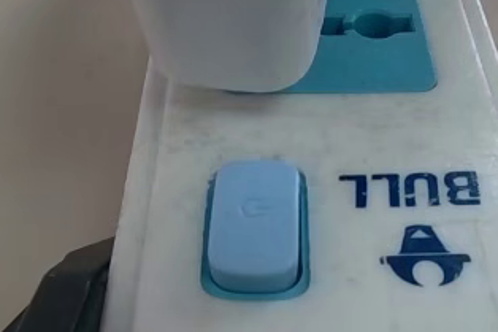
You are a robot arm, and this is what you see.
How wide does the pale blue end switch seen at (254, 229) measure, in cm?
1.1 centimeters, roughly.

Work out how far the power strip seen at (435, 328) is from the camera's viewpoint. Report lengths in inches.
Roughly 2.8 inches from the viewpoint.

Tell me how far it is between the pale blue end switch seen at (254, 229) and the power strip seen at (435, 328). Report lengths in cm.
Around 2.4 centimeters, point to point.

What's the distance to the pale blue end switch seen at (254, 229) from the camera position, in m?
Looks like 0.075 meters.

